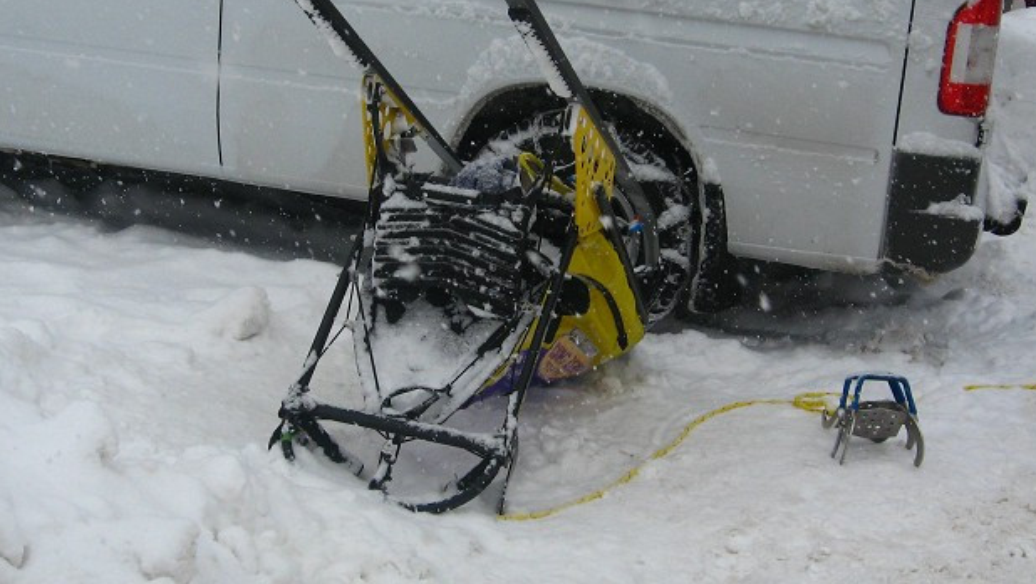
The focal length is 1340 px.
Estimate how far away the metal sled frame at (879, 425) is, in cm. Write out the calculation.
Opposite edges: (822, 419), (917, 419)
Real size ≈ 26.1 cm
Size in pixels = 917 - 822 = 95 px
Distance from the camera = focal length × real size / size in pixels = 1340 × 26.1 / 95 = 368.1 cm
